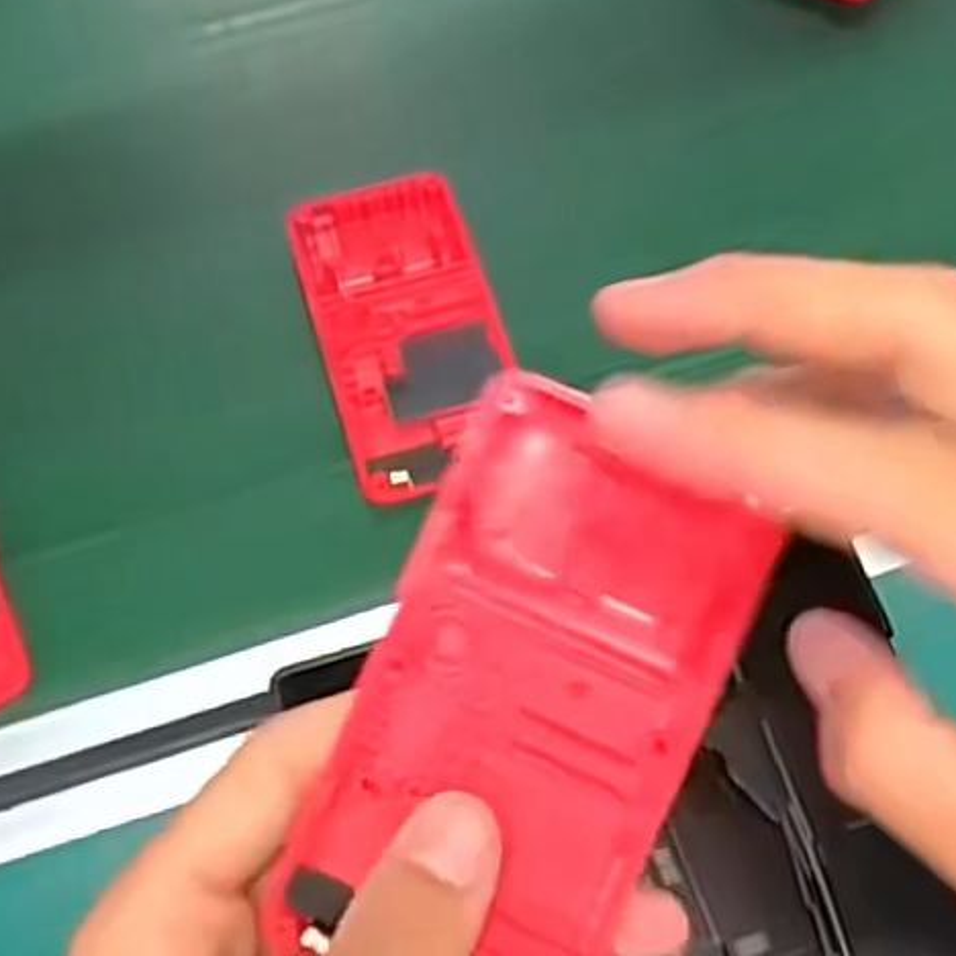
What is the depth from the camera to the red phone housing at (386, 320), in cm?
43.2
